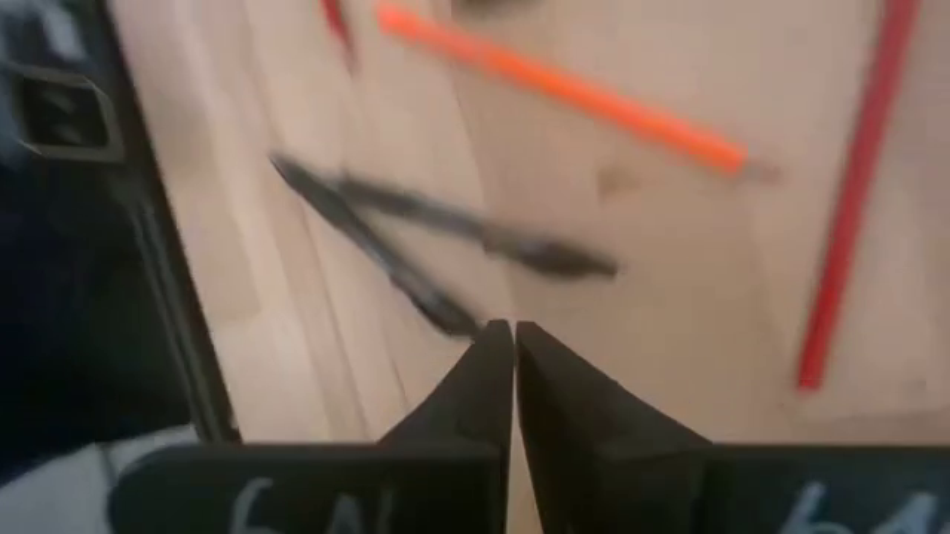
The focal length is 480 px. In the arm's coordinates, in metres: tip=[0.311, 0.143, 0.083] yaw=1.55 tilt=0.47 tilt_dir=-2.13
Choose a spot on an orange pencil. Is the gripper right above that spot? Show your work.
Orange pencil: pixel (650, 123)
Going straight down, the gripper lands at: (592, 282)
Gap right in the picture ≈ 0.021 m
Gap up in the picture ≈ 0.060 m
Picture right, in the arm's axes = (cos(yaw), sin(yaw)) = (cos(1.55), sin(1.55)) = (0.021, 1.000)
Picture up, in the arm's axes = (-sin(yaw), cos(yaw)) = (-1.000, 0.021)
Move = gap right × picture right + gap up × picture up = 0.021 × (0.021, 1.000) + 0.060 × (-1.000, 0.021) = (-0.060, 0.022) m
New position = tip + move = (0.311, 0.143) + (-0.060, 0.022) = (0.251, 0.165) m
Distance to move = √((-0.060)² + 0.022²) = 0.064 m
Lined up (within 0.02 m)? 0.064 ≥ 0.02, so no
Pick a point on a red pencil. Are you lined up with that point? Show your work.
Red pencil: pixel (846, 227)
Going straight down, the gripper lands at: (592, 282)
Gap right in the picture ≈ 0.085 m
Gap up in the picture ≈ 0.024 m
Picture right, in the arm's axes = (cos(yaw), sin(yaw)) = (cos(1.55), sin(1.55)) = (0.021, 1.000)
Picture up, in the arm's axes = (-sin(yaw), cos(yaw)) = (-1.000, 0.021)
Move = gap right × picture right + gap up × picture up = 0.085 × (0.021, 1.000) + 0.024 × (-1.000, 0.021) = (-0.022, 0.086) m
New position = tip + move = (0.311, 0.143) + (-0.022, 0.086) = (0.289, 0.229) m
Distance to move = √((-0.022)² + 0.086²) = 0.089 m
Lined up (within 0.02 m)? 0.089 ≥ 0.02, so no
